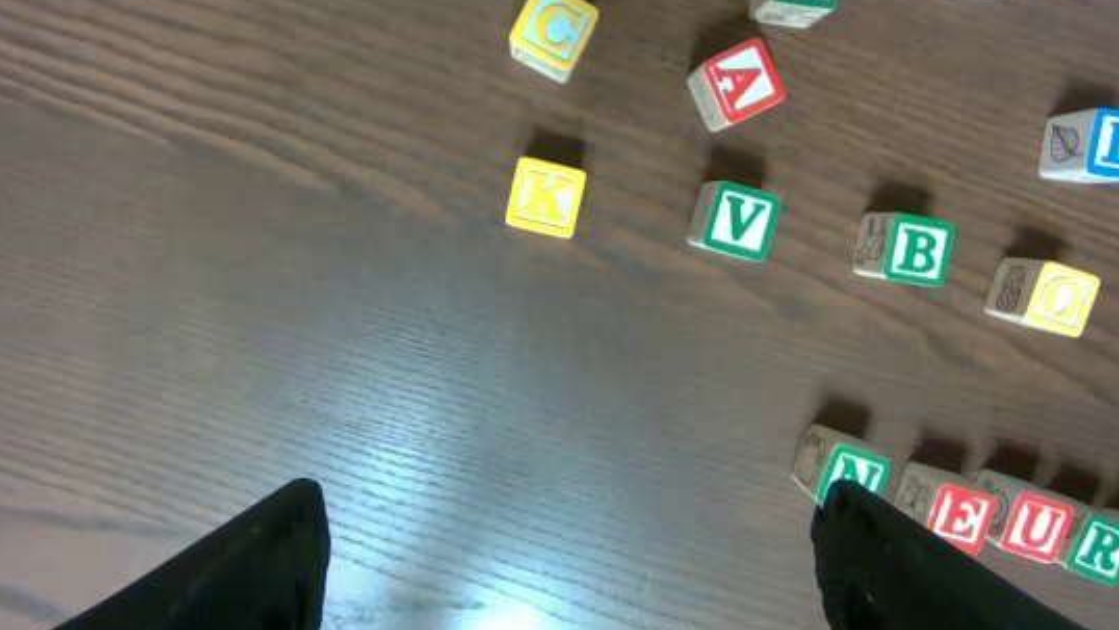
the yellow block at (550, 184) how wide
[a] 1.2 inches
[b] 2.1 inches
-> [a]
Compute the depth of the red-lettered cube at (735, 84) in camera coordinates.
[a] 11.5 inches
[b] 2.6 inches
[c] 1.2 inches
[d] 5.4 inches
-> [a]
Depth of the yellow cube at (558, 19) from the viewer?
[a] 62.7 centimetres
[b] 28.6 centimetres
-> [b]
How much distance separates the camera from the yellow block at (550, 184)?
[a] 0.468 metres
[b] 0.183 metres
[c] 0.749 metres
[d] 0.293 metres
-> [d]
